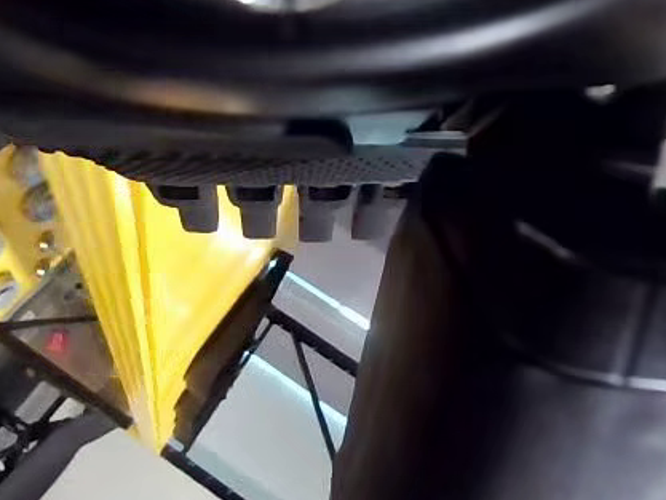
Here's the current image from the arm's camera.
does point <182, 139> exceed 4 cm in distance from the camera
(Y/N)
Y

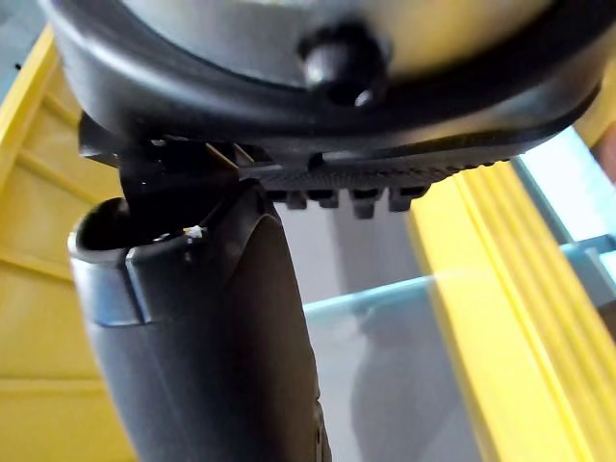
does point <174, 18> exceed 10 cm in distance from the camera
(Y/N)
N

